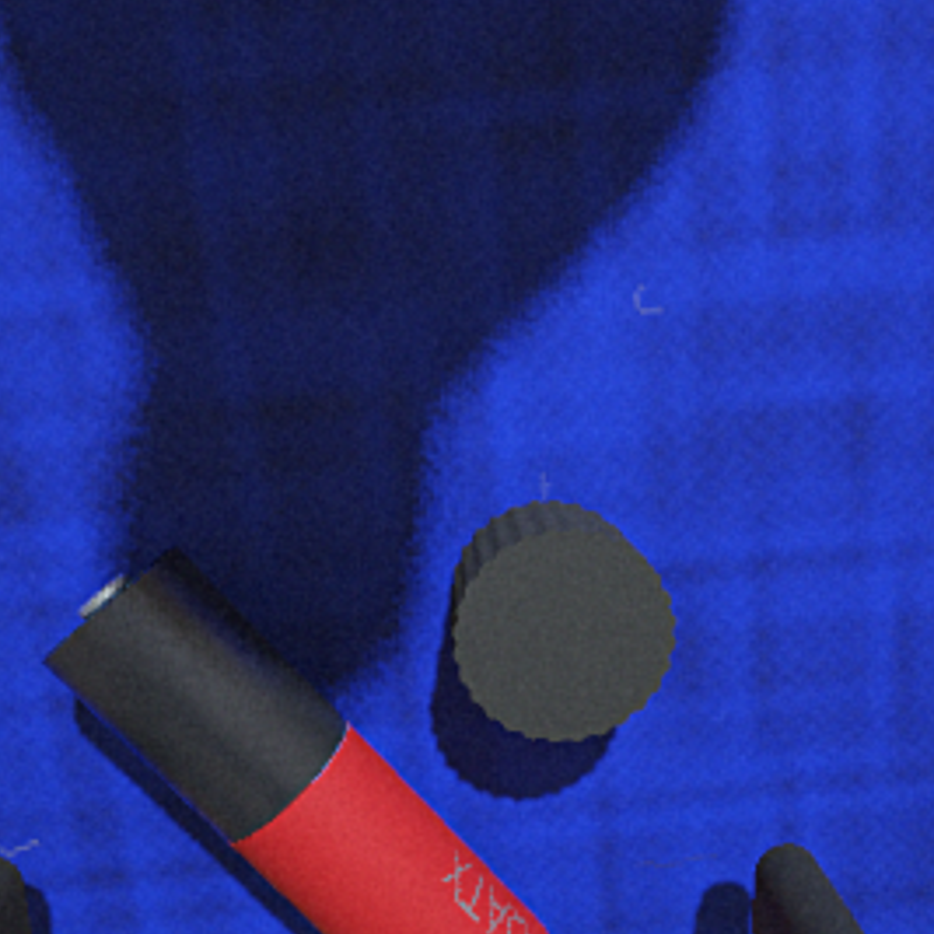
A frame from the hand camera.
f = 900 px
Aligning the TCP with the cap @ column 557, row 620 requires a shift to the right.
The three-part move needed to put the fingertips on the battery @ column 306, row 799 is 8 millimetres left, 17 millimetres up and 6 millimetres back.
In the plane normal to the approach direction, the tool must move to align with the spot at column 208, row 505 by 21 millimetres left and 45 millimetres up.
The spot at column 12, row 411 sits 71 millimetres from the gripper's fingertips.
Looking down the gripper's axis, the fingertips are behind the spot at column 208, row 505 by 10 millimetres.
